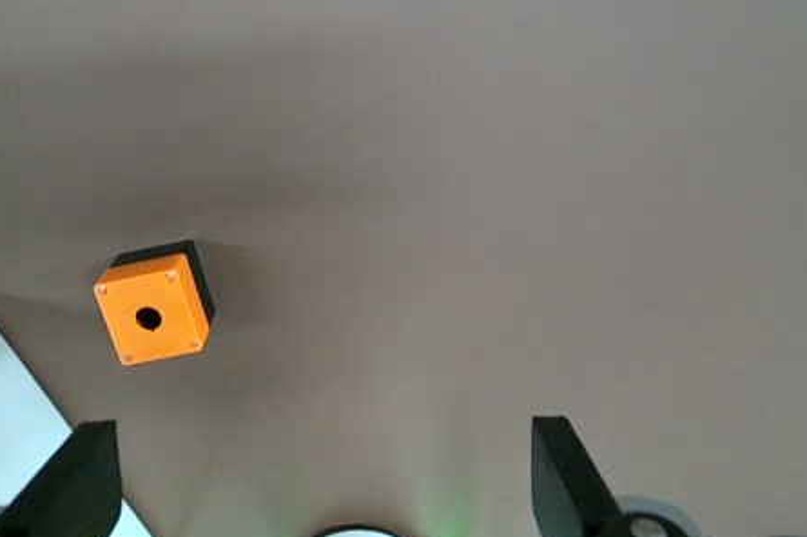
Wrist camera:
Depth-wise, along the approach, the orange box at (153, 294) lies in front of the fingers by 40.7 cm.
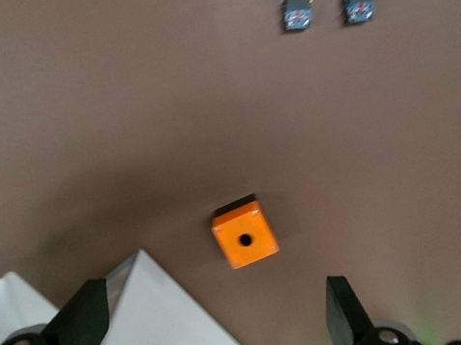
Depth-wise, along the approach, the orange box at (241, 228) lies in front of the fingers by 37.4 cm.
